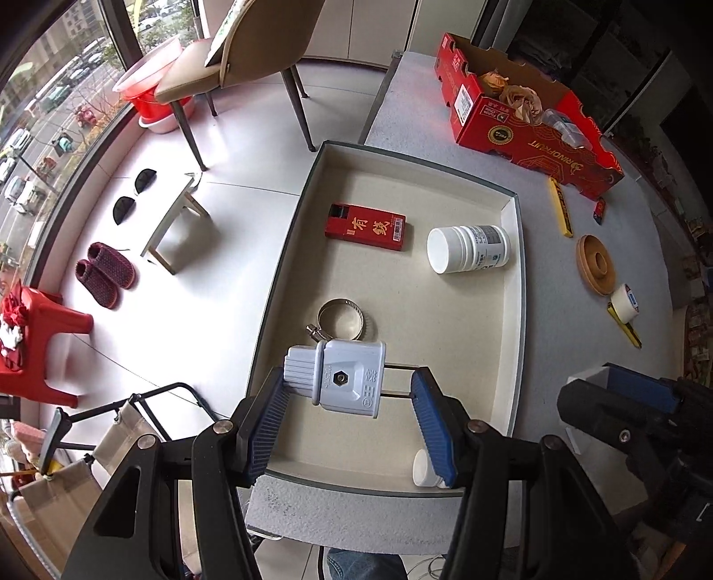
Measure the box located at (357, 224) for me, longest side. (in mm)
Around 66 millimetres.
What's the camera depth reading for the box located at (357, 224) (mm)?
Around 230 millimetres.
Depth reading at the tray located at (459, 325) (mm)?
Around 227 millimetres.
